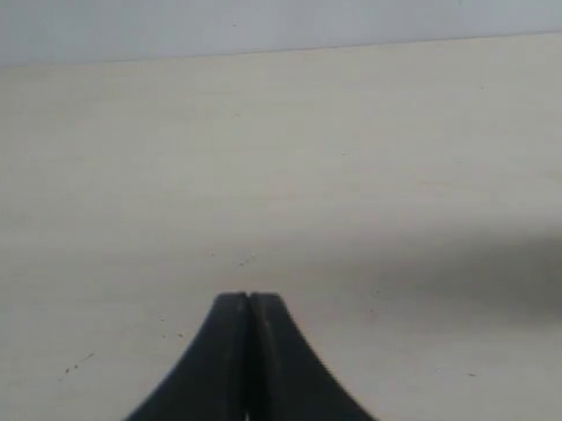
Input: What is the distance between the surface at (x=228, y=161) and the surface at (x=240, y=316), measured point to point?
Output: About 0.381 m, straight-line.
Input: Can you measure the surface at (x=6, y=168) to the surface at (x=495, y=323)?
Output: 0.401 m or so.
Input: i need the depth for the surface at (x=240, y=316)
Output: I'd say 0.103 m.
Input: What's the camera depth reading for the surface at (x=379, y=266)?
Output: 0.377 m or so.
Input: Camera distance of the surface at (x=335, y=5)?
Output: I'd estimate 0.632 m.
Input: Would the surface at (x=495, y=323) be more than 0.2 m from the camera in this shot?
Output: Yes.
